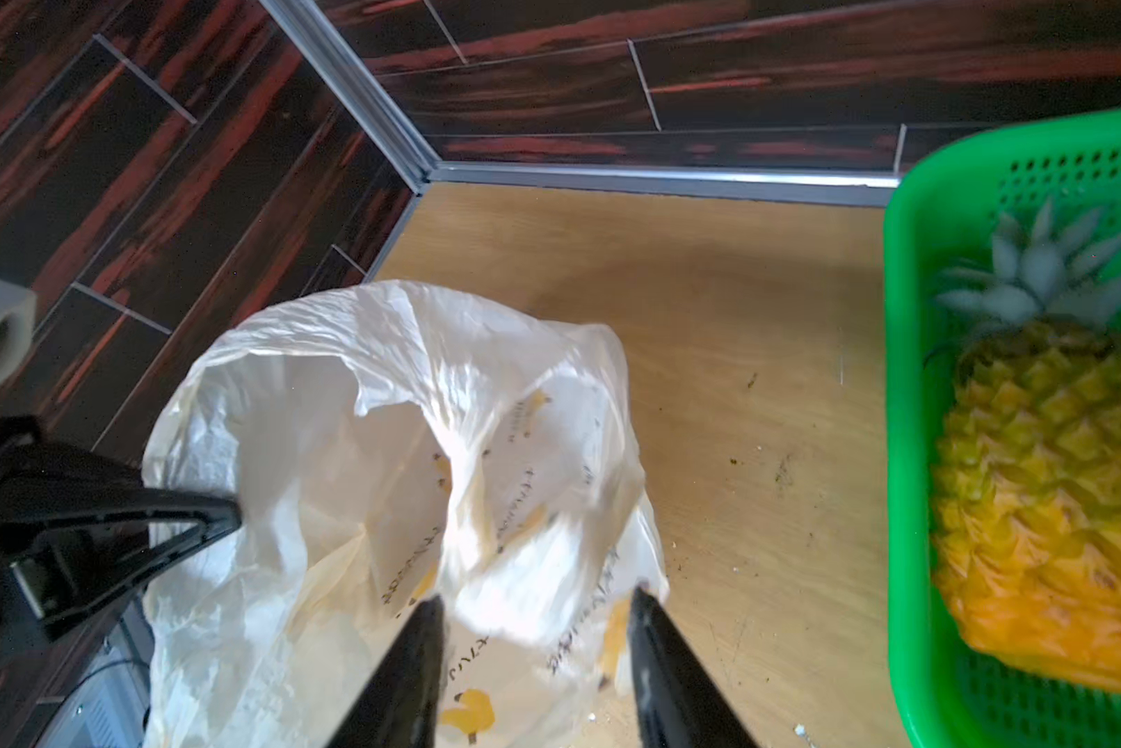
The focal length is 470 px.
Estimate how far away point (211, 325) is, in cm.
67.0
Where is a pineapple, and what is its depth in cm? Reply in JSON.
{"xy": [1059, 463], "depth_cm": 21.6}
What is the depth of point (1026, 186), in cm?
29.3
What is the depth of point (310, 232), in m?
0.75
